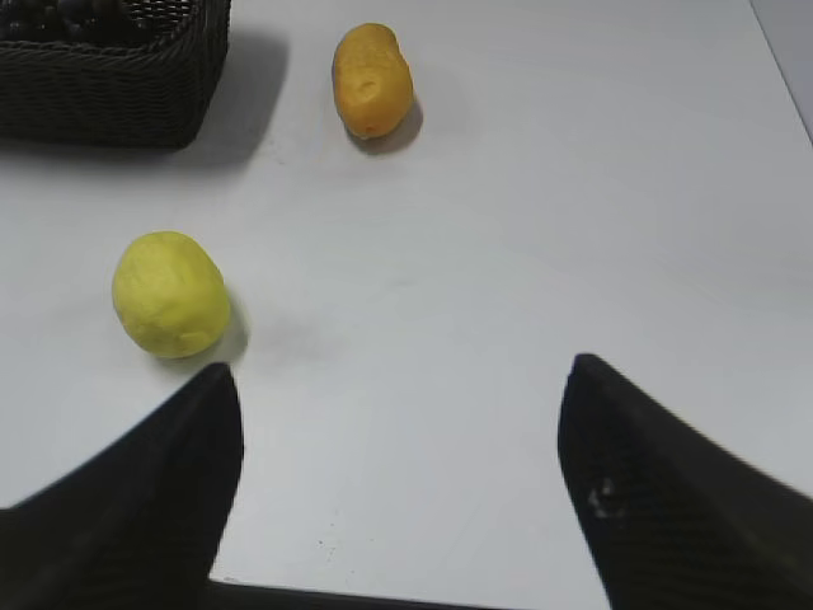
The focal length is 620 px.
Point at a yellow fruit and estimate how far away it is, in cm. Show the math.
Pixel: (172, 294)
Edges: (140, 236), (199, 353)
Size in pixels = √((199 − 140)² + (353 − 236)²) = 131 px
Physical size ≈ 7.9 cm
Depth = focal length × physical size ÷ size in pixels = 620 × 7.9 ÷ 131 = 37.4 cm
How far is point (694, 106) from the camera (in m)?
0.534
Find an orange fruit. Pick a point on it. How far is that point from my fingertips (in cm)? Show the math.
Where the fingertips would meet: at (403, 412), depth ≈ 12.1 cm
Orange fruit: at (372, 79), depth ≈ 48.3 cm
Forward = object depth − fingertip depth = 48.3 − 12.1 = 36.2 cm
Right of the fingertips ≈ -2.7 cm
Down from the fingertips ≈ -18.2 cm
Straight-line distance = √(forward² + right² + down²) = √(36.2² + (-2.7)² + (-18.2)²) = 40.6 cm
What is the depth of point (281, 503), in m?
0.341
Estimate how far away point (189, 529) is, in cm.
9.3
